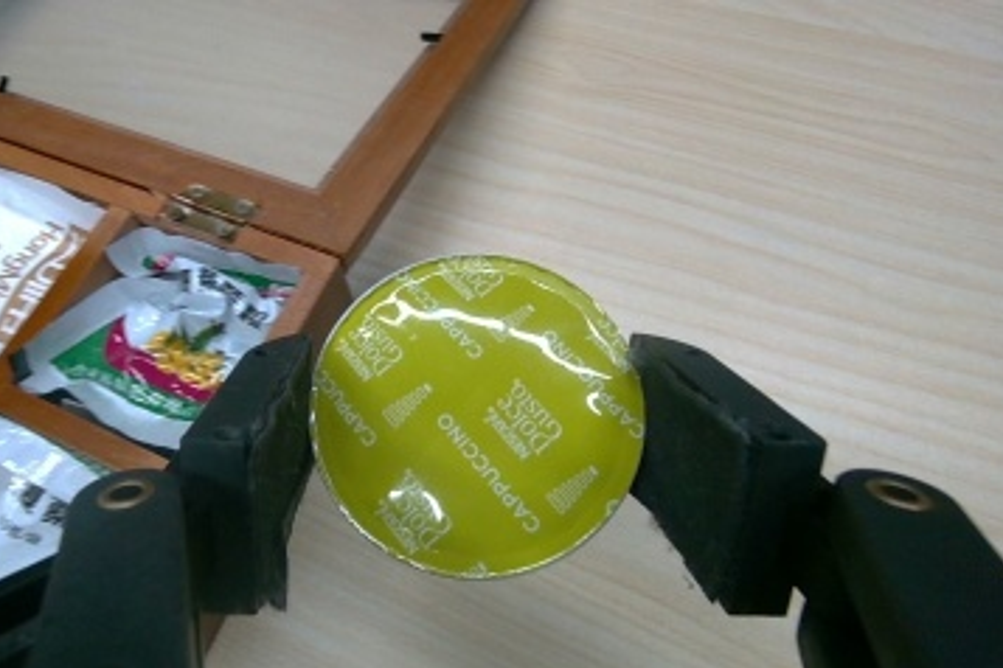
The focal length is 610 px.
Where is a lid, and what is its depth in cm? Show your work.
Position in the image: (479, 397)
Endpoints: (313, 416), (641, 416)
Size in pixels = 641 - 313 = 328 px
True size ≈ 4.7 cm
Distance from the camera = focal length · true size / size in pixels = 610 · 4.7 / 328 = 8.7 cm
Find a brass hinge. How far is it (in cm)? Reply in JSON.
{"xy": [203, 209], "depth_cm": 17.0}
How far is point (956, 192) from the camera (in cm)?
21.3
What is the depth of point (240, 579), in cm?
7.1
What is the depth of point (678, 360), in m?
0.08
